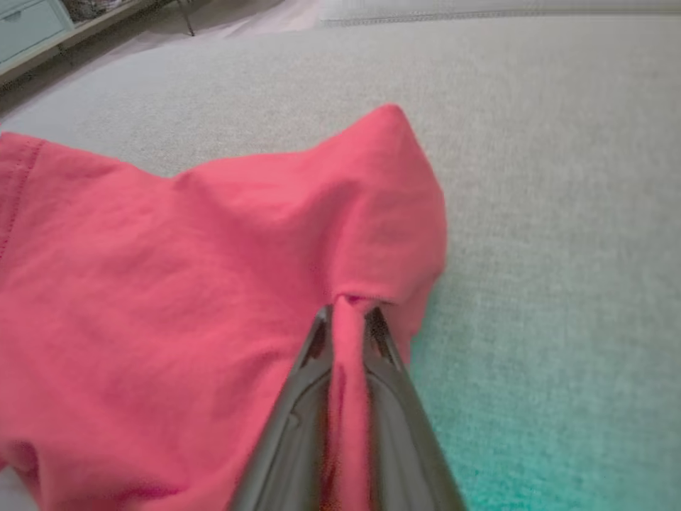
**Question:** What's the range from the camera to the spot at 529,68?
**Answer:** Somewhere near 21 cm.

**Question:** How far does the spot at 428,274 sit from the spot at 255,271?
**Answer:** 5 cm

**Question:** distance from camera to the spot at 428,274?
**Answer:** The depth is 10 cm.

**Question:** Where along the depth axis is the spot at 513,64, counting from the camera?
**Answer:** About 21 cm.

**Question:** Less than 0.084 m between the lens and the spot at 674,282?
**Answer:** nope

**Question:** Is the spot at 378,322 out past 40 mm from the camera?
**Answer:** yep

